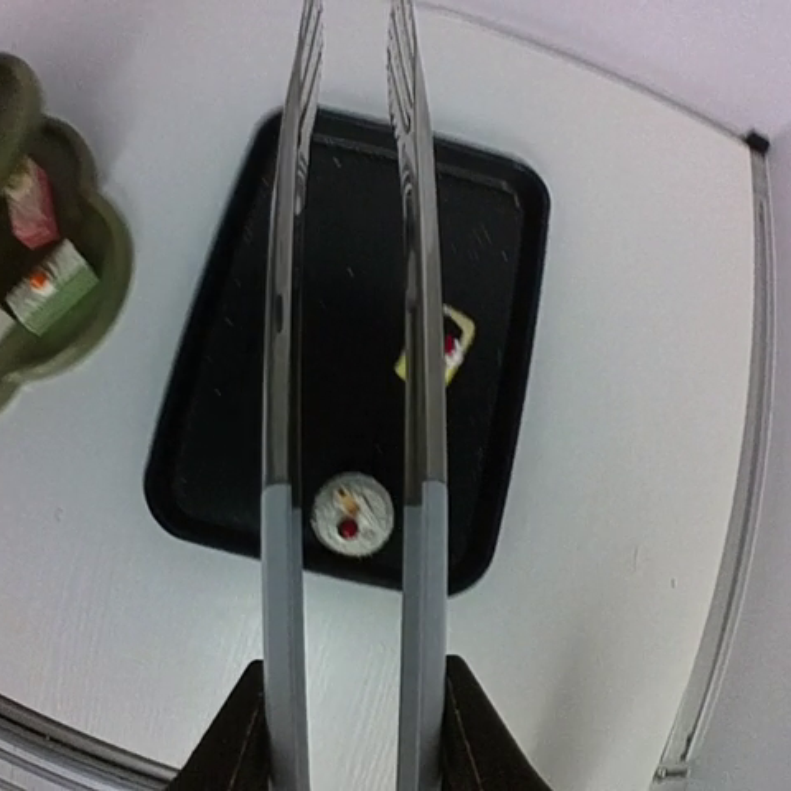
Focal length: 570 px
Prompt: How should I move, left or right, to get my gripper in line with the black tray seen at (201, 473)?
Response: left

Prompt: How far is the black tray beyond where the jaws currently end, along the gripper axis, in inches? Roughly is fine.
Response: about 10 inches

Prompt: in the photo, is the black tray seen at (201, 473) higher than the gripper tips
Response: yes

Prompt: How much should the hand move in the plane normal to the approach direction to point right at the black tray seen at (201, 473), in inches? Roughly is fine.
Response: left: 4 inches; down: 5 inches

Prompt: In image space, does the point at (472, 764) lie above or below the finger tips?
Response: below

